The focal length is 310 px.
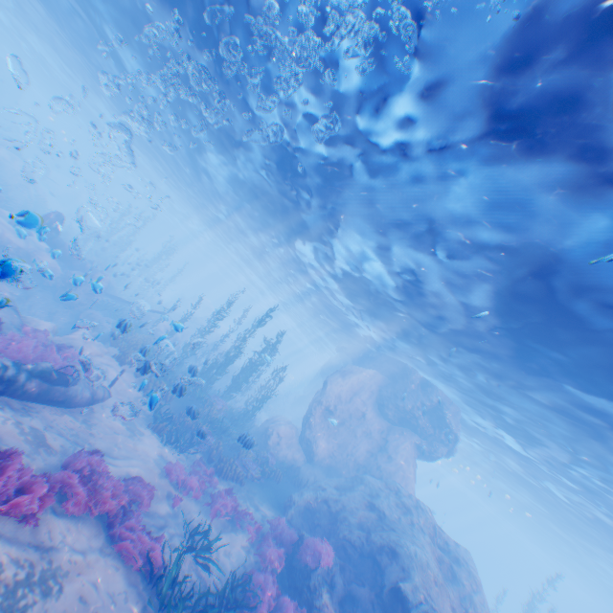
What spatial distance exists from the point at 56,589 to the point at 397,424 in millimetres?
21243

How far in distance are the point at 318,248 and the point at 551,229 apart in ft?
42.5

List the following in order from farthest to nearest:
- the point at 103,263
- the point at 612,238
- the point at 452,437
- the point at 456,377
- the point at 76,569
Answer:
the point at 103,263 → the point at 452,437 → the point at 456,377 → the point at 612,238 → the point at 76,569

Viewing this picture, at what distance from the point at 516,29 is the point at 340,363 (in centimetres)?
3467

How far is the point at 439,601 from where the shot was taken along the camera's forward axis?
37.0 feet

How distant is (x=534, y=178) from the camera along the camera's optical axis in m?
6.85

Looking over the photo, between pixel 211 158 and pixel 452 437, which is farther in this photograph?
pixel 452 437

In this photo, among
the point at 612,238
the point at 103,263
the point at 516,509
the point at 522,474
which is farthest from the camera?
the point at 516,509

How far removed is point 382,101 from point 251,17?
485cm

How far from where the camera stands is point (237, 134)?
15.2 meters

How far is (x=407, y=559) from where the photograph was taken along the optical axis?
11633 millimetres

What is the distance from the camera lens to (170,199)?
4594cm

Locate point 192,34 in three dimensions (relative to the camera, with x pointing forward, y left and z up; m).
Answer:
(11.53, 4.27, 10.25)

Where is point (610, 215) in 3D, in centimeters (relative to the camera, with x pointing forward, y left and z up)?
(636, -631, 188)

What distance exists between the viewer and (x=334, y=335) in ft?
122

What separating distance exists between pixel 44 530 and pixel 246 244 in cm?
2916

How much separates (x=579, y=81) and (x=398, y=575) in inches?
579

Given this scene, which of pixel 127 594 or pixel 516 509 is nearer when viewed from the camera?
pixel 127 594

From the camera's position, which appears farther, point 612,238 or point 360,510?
point 360,510

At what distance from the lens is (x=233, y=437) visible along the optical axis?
18.0 meters

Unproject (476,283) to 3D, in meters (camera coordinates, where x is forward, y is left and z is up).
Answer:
(11.06, -6.14, 0.81)

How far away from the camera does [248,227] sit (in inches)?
1065

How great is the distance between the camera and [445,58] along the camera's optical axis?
6285 millimetres
